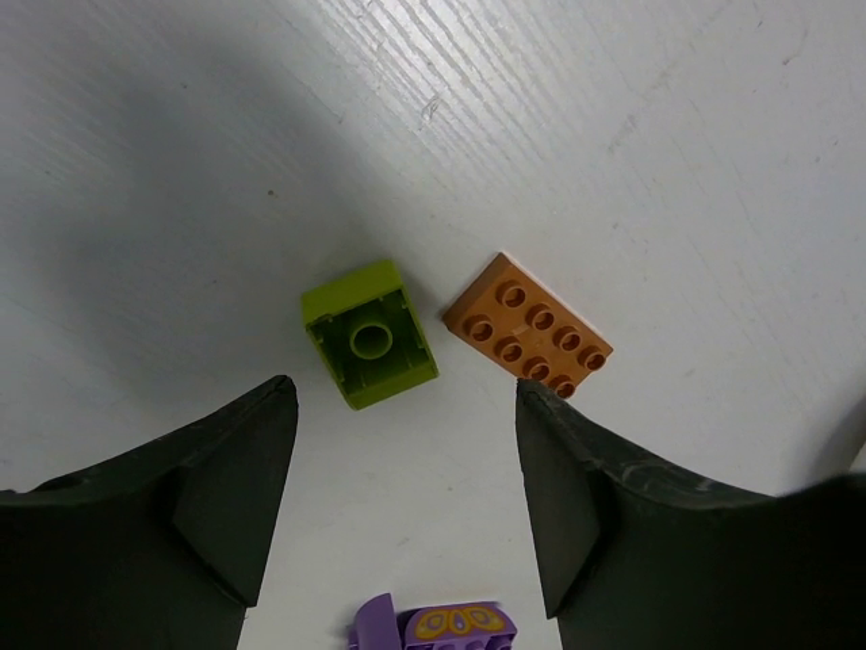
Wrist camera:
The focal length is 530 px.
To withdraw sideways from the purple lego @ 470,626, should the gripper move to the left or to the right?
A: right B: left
B
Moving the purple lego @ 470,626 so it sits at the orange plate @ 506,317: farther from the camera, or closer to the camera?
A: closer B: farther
A
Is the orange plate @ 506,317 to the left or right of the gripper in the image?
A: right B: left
A
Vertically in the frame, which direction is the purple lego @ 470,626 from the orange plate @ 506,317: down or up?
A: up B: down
B
